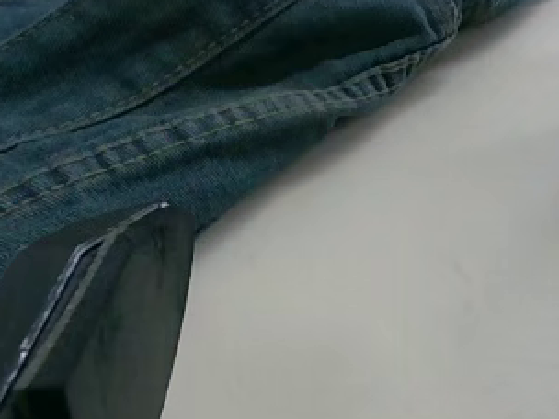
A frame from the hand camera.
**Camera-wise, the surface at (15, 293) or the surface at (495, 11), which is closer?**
The surface at (15, 293).

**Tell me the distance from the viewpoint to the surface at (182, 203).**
22.8 centimetres.

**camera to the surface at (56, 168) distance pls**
23.7 centimetres.

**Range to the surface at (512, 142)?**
24.7 centimetres.

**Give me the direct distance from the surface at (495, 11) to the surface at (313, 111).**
10.3 centimetres.

